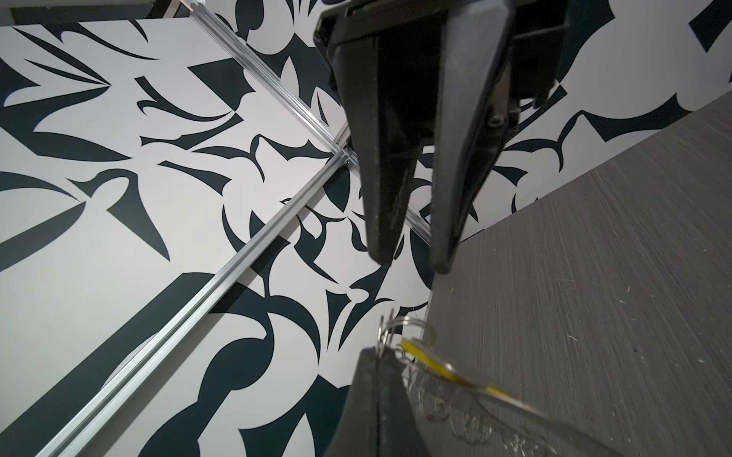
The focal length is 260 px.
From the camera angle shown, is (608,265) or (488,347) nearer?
(608,265)

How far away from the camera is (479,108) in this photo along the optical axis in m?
0.08

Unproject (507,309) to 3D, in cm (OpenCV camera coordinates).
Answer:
(23.7, 15.2, 45.8)

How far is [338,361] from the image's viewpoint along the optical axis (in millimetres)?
505

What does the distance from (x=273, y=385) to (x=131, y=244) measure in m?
0.31

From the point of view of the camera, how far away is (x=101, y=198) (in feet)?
1.31

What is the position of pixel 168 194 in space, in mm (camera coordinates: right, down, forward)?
(-372, -40, 458)

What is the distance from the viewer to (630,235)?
0.37 metres

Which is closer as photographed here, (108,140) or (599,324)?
(599,324)

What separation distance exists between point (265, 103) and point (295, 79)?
10.6 centimetres

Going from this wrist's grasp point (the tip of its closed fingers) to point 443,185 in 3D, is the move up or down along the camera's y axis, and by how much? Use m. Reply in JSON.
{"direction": "up", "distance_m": 0.061}

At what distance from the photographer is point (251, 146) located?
2.009 feet

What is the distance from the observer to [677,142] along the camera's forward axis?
0.40 m

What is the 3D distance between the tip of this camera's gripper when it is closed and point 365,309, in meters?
0.52

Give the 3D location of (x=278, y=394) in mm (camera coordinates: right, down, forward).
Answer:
(-161, 275, 426)

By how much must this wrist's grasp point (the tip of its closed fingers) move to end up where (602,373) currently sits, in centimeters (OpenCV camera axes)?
(26.2, 11.7, 19.9)

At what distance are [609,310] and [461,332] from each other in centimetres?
24.4

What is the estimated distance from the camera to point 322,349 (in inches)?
19.64

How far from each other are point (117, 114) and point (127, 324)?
358mm

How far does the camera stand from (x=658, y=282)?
306 mm

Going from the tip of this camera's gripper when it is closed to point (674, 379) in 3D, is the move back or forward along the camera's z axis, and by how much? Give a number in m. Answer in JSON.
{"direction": "forward", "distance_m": 0.153}

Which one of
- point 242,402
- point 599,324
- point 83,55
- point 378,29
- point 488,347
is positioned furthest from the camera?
point 83,55

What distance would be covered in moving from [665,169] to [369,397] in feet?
1.84

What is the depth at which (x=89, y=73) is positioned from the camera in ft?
1.54

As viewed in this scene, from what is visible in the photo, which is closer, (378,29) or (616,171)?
(378,29)

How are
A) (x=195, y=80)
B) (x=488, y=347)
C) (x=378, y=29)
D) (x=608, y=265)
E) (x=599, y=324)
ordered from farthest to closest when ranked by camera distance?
(x=195, y=80) > (x=488, y=347) > (x=608, y=265) > (x=599, y=324) > (x=378, y=29)

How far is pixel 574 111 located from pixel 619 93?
0.07m
